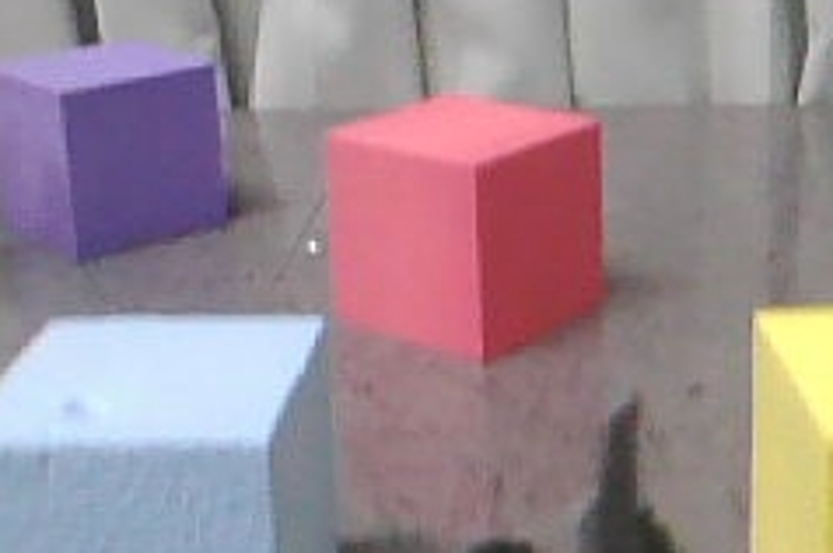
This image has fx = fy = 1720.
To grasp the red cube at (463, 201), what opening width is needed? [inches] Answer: 3 in, roughly.
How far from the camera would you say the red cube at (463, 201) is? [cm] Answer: Around 49 cm.
